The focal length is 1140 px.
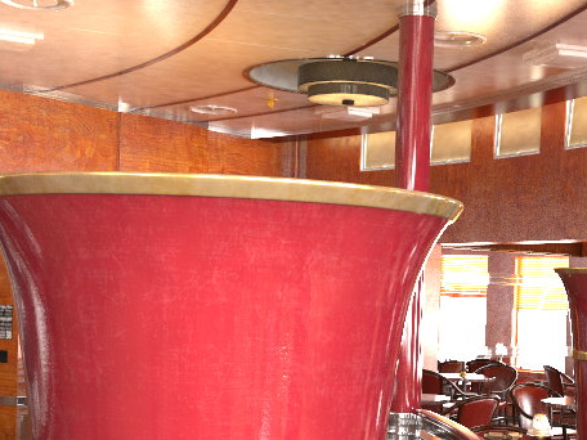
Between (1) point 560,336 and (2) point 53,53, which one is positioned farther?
(1) point 560,336

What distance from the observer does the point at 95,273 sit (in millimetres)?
774

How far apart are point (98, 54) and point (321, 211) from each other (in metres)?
8.04

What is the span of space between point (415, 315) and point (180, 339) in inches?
232

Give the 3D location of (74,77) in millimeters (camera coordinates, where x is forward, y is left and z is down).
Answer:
(9582, 1777, -1141)

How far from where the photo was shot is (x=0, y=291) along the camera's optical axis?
33.2ft

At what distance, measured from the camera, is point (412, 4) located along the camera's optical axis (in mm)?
6677

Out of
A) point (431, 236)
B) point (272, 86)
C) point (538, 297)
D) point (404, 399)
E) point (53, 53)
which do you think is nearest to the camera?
point (431, 236)

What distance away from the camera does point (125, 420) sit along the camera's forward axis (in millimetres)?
777

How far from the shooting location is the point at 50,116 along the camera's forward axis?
10.4m

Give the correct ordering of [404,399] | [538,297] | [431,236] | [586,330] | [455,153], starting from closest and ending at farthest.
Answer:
1. [431,236]
2. [586,330]
3. [404,399]
4. [455,153]
5. [538,297]

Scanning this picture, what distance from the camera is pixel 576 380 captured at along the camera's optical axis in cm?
269

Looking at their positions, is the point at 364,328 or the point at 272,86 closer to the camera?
the point at 364,328

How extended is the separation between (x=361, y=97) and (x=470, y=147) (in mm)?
2593

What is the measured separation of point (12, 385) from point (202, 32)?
13.1 feet

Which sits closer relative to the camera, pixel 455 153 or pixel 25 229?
pixel 25 229

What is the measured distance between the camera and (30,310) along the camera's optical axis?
2.71 feet

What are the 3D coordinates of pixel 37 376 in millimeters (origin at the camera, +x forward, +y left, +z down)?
(829, 184, 113)

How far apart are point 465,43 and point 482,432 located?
273 centimetres

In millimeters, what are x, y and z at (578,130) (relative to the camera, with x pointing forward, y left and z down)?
(9840, -2458, -770)

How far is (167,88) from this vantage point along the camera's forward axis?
987 centimetres

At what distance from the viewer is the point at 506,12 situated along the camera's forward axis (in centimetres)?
676

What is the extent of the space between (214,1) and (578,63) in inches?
100
